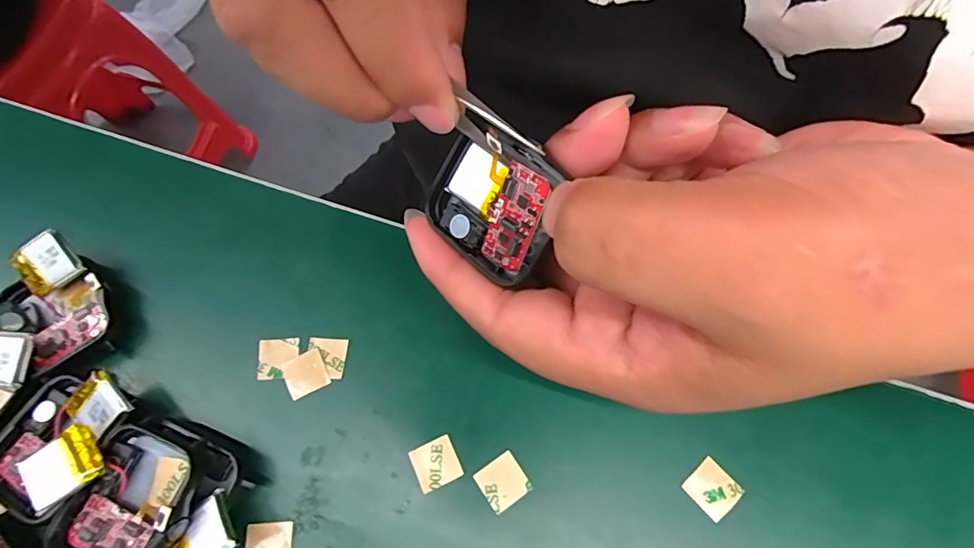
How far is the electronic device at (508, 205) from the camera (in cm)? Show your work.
Opposite edges: (466, 108), (539, 285)
True size ≈ 5.6 cm
Size in pixels = sqrt((539 - 466)^2 + (285 - 108)^2) = 191 px
Focal length ≈ 500 px
Distance from the camera = focal length * true size / size in pixels = 500 * 5.6 / 191 = 14.7 cm
